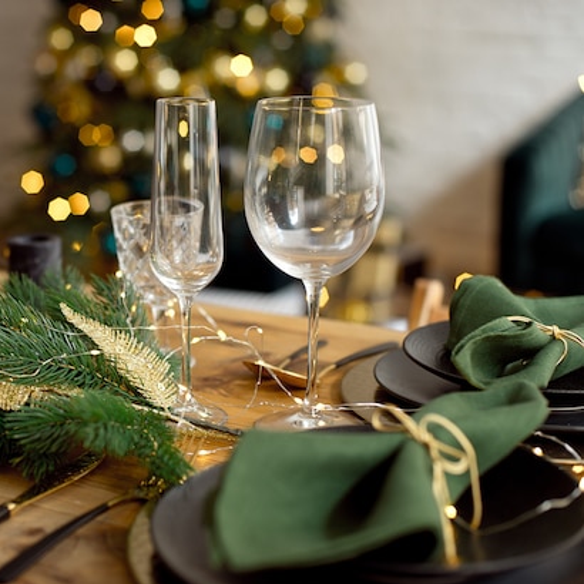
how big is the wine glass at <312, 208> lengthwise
206 millimetres
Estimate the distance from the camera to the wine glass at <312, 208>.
1013 millimetres
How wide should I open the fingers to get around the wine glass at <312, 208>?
85 millimetres
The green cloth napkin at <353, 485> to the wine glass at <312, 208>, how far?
215 millimetres
